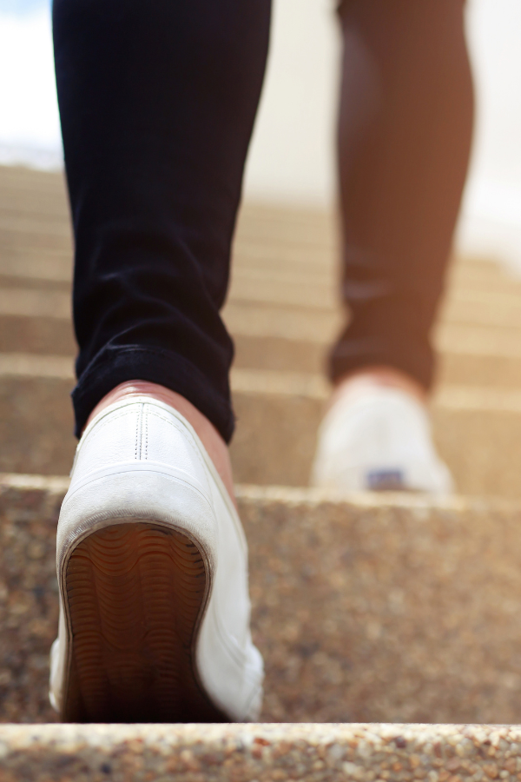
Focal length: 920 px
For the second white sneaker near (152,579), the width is 9.0 cm.
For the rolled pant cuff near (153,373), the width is 7.8 cm.
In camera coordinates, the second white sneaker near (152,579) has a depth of 43.3 cm.
